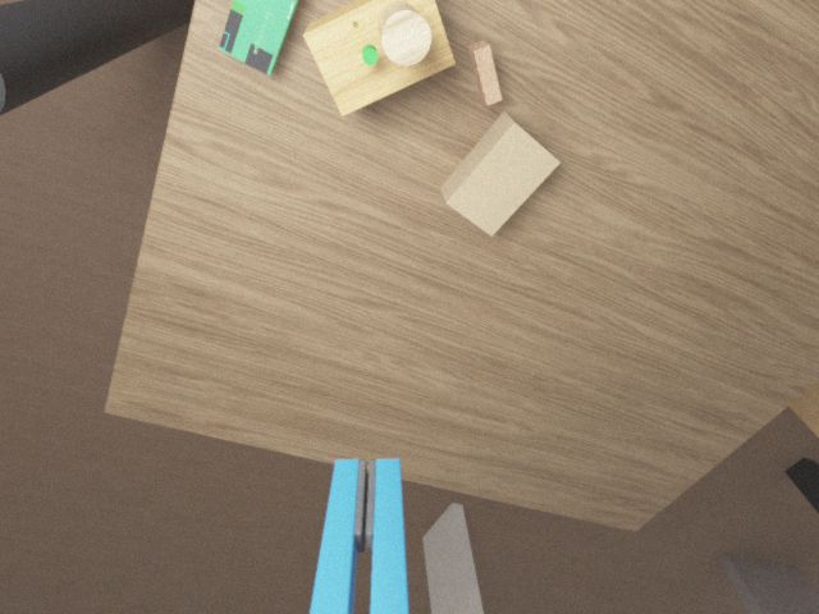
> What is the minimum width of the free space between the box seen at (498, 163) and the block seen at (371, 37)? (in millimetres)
About 91 mm.
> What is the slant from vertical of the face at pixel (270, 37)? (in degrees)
About 90 degrees.
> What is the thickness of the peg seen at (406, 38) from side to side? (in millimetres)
About 36 mm.
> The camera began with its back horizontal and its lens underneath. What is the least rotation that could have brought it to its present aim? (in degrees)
About 36 degrees.
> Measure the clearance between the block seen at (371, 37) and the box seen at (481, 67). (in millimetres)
About 24 mm.
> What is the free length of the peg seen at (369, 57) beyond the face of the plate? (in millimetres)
About 21 mm.
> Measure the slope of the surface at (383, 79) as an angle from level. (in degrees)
About 0 degrees.
